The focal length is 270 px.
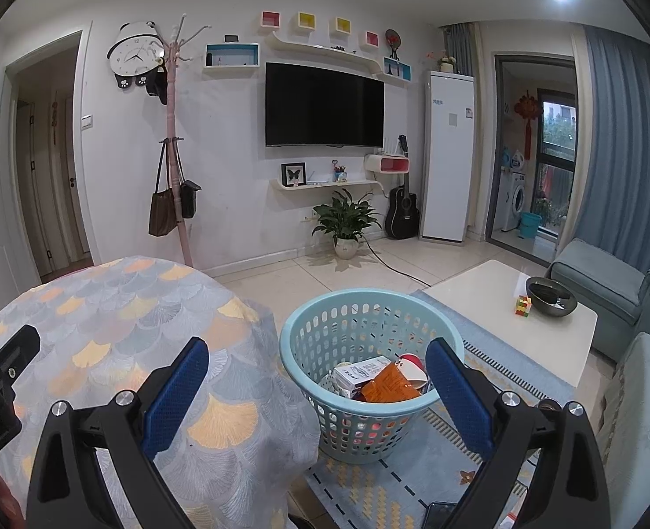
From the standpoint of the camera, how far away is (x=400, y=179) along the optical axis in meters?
2.513

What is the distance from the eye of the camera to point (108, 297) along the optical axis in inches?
11.63

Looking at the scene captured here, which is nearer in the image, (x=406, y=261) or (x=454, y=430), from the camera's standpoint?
(x=454, y=430)

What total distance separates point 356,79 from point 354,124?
1.311 feet

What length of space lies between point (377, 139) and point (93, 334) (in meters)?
2.363

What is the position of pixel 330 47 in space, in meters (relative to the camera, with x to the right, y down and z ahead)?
(0.050, -1.739, 1.666)

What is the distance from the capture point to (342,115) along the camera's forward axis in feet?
6.248

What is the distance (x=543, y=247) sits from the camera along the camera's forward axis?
8.390ft

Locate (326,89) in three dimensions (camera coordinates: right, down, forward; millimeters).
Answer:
(14, -1321, 1747)

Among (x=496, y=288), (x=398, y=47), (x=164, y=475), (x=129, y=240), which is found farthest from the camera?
(x=398, y=47)

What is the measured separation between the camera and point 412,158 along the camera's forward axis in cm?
252.0

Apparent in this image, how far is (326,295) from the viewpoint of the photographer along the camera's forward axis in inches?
18.60

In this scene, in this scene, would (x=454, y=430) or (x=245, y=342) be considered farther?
(x=454, y=430)

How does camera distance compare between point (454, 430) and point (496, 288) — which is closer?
point (454, 430)

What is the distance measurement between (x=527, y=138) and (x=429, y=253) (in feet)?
8.989

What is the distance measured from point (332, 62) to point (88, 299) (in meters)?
2.234

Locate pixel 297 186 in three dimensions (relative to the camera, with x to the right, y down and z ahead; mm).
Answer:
(-198, -564, 1905)

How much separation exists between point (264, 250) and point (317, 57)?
159.4 centimetres

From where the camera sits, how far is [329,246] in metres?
2.311

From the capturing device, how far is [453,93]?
6.409ft

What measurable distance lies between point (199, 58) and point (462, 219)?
2.646 metres

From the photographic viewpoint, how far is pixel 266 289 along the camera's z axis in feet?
5.728

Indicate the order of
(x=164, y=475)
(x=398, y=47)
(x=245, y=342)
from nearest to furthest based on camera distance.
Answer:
(x=164, y=475), (x=245, y=342), (x=398, y=47)
